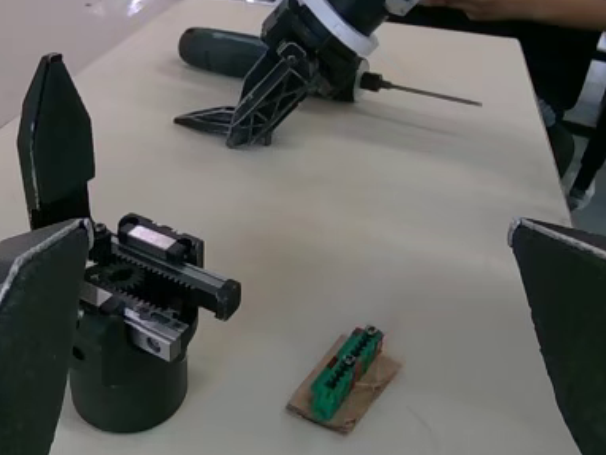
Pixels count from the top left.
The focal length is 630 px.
Is the surface at (332, 313) in front of the surface at (183, 333), as seen from the camera? (Y/N) N
which is nearer, the surface at (402, 322) or the surface at (7, 248) surface at (7, 248)
Seen from the camera, which is farther off, the surface at (111, 332) or the surface at (51, 384)? surface at (111, 332)
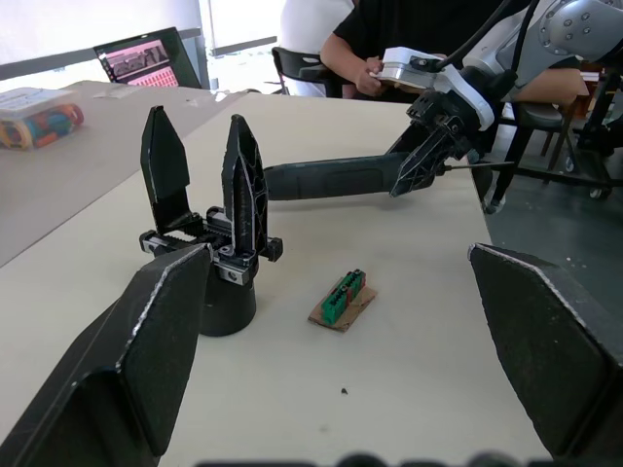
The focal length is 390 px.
Is the surface at (164, 147) in front of the surface at (551, 439), as seen from the camera? (Y/N) N
which is nearer, the surface at (238, 318) or the surface at (137, 303) surface at (137, 303)
Seen from the camera, which is farther off, the surface at (171, 76) or the surface at (70, 348)? surface at (171, 76)
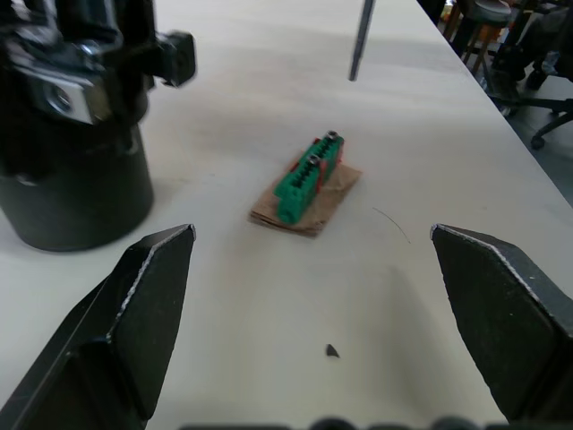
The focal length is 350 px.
Is the surface at (240, 141) in front of the surface at (508, 382), as seen from the camera? (Y/N) N
which is nearer, the surface at (164, 182) or the surface at (34, 45) surface at (34, 45)
Seen from the camera, which is farther off, the surface at (38, 89) or the surface at (81, 179)? surface at (81, 179)
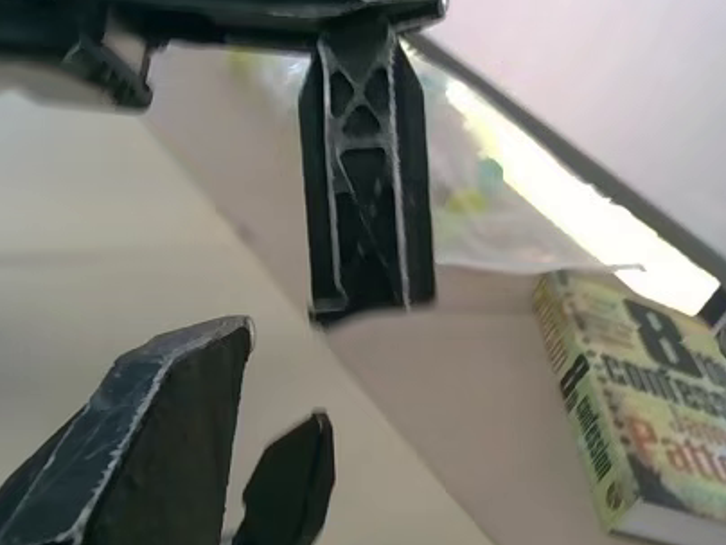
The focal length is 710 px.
Is the surface at (254, 522) in front of the surface at (324, 78), as seen from the camera? (Y/N) N
which is nearer, the surface at (207, 234) or the surface at (416, 130) surface at (416, 130)
Seen from the camera, which is farther off, the surface at (601, 470) or the surface at (557, 270)? surface at (557, 270)
